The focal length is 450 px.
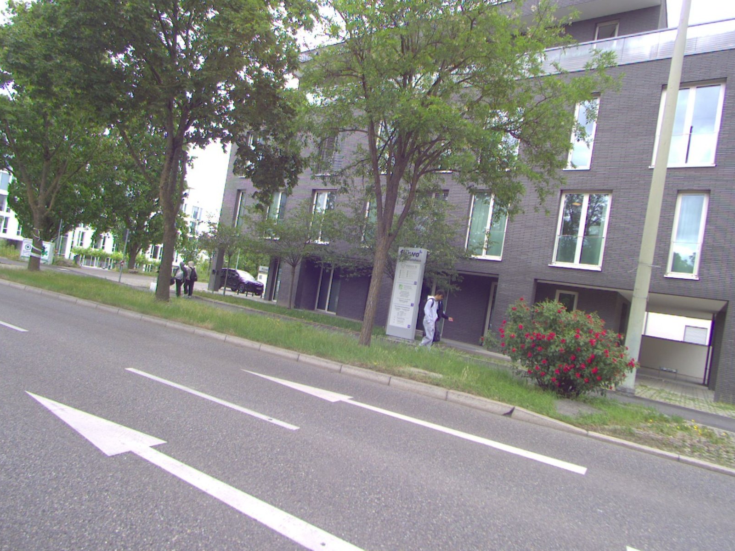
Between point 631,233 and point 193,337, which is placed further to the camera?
point 631,233

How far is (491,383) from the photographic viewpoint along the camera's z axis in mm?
7534

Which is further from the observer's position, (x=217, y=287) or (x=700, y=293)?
(x=217, y=287)

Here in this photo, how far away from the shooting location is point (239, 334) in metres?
9.73

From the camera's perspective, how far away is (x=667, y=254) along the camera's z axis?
47.9 ft

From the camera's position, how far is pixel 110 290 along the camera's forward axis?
1632 centimetres

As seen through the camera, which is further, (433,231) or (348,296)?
(348,296)

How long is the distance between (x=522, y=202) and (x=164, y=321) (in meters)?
8.91

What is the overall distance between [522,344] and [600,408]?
1543 millimetres

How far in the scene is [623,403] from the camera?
9.05m

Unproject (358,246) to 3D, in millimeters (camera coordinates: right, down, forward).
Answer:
(-358, -1096, 18028)

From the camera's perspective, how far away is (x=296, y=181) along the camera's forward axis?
13507 millimetres

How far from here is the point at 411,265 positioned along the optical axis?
15247 millimetres

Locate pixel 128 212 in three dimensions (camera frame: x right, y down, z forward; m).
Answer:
(-18.54, -4.65, 35.15)

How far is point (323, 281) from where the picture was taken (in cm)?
2546

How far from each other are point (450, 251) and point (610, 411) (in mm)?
9028

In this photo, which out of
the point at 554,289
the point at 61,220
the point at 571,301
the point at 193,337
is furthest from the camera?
the point at 61,220

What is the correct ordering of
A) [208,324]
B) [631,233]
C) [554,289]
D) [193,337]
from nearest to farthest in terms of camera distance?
[193,337] → [208,324] → [631,233] → [554,289]

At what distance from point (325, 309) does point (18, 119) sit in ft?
48.9

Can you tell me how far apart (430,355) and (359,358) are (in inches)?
92.4

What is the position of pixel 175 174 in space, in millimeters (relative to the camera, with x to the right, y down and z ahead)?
(-6028, -3042, 14284)

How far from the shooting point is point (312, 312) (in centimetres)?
2039

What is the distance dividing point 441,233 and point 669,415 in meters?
9.79
